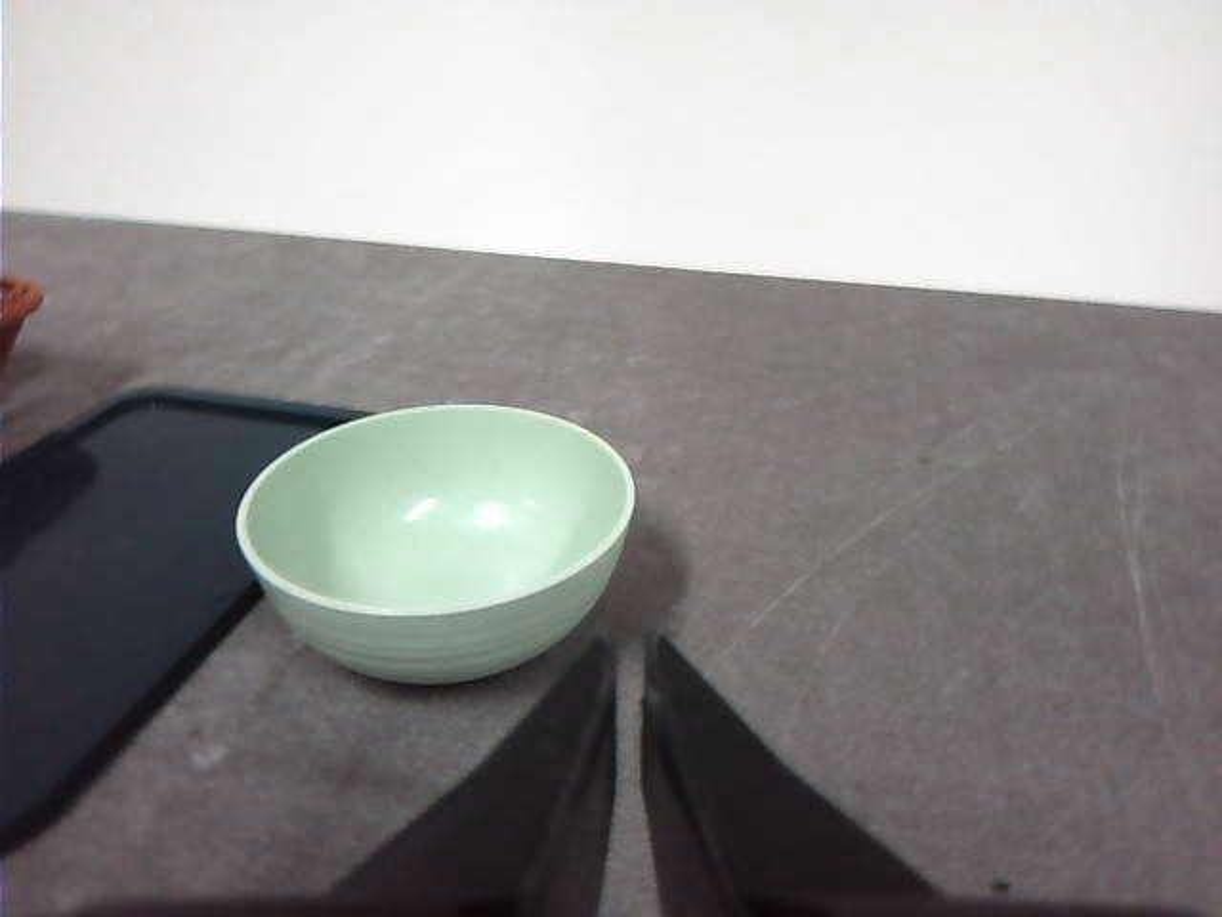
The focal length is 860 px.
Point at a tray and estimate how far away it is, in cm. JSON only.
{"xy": [107, 574], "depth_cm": 34.5}
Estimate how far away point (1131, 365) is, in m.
0.569
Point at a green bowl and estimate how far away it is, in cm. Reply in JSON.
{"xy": [436, 539], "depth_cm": 37.3}
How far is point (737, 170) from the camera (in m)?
0.674
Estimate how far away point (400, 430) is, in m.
0.364
